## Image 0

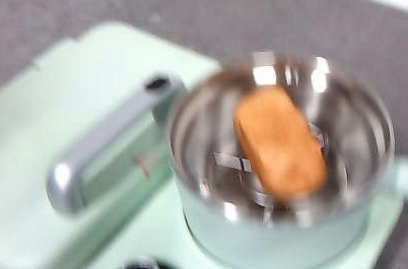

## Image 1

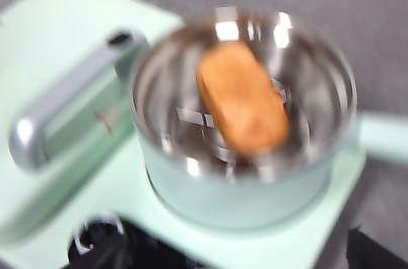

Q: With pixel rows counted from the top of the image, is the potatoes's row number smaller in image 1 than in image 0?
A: Yes
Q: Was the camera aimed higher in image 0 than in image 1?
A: Yes
